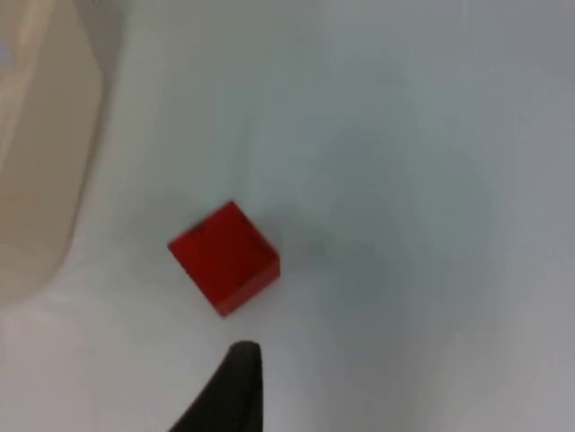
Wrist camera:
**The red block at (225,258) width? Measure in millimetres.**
48 millimetres

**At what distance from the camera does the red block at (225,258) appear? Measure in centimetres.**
32.3 centimetres

